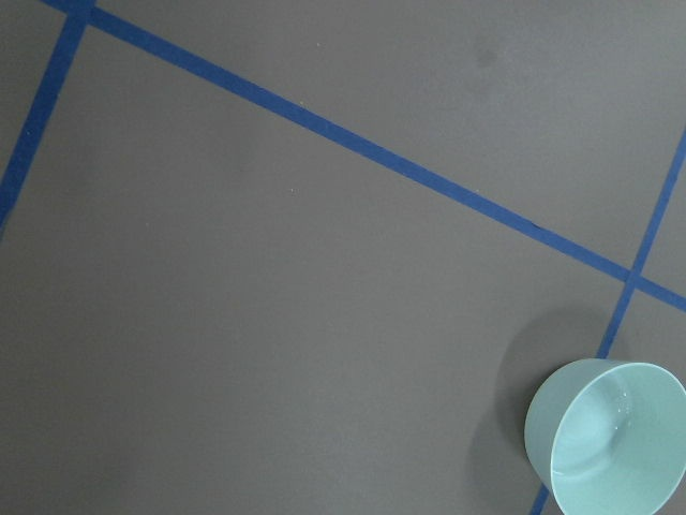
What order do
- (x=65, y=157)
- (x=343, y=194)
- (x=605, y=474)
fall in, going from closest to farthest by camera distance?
(x=65, y=157)
(x=343, y=194)
(x=605, y=474)

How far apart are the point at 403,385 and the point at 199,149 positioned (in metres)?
0.20

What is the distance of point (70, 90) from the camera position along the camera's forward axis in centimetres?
26.1

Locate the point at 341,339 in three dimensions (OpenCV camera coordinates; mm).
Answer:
(-1, 51, 317)

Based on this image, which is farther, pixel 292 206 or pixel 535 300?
pixel 535 300

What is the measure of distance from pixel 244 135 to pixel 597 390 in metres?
0.31

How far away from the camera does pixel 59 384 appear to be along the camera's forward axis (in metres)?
0.28

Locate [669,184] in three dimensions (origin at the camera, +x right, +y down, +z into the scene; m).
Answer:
(0.243, -0.056, 0.370)

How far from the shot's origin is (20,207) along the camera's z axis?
10.30 inches

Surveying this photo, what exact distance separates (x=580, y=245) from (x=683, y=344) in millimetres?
131

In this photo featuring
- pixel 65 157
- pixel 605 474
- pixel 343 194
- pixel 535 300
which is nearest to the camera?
pixel 65 157

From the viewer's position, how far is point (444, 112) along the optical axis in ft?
1.04

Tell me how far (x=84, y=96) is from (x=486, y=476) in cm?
35.4

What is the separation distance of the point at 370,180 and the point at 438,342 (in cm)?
11.8

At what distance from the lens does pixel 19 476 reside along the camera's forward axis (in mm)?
277

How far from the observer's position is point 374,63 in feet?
0.99

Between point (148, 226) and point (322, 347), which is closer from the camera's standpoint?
point (148, 226)

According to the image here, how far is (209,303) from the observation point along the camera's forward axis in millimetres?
293

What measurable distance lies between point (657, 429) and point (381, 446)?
20.8 centimetres

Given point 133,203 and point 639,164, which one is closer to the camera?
point 133,203

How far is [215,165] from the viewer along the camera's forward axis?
0.28m

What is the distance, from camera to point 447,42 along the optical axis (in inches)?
12.29

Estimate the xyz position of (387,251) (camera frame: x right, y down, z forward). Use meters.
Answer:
(0.029, -0.005, 0.318)
